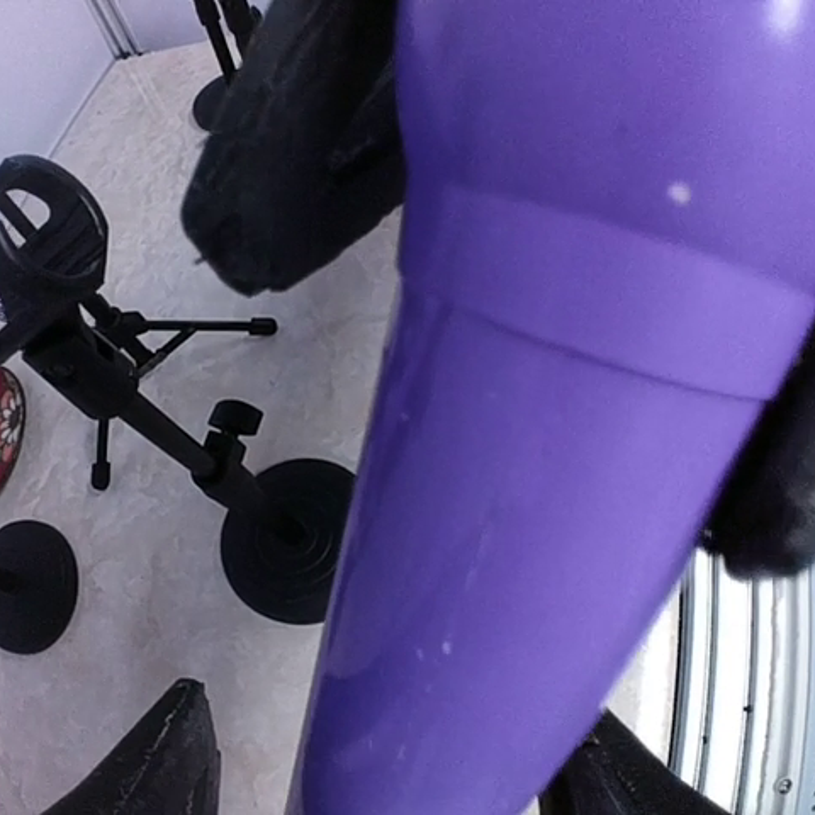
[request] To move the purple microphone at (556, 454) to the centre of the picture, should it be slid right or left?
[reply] Left
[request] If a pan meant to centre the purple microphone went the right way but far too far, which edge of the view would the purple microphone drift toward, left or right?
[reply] Left
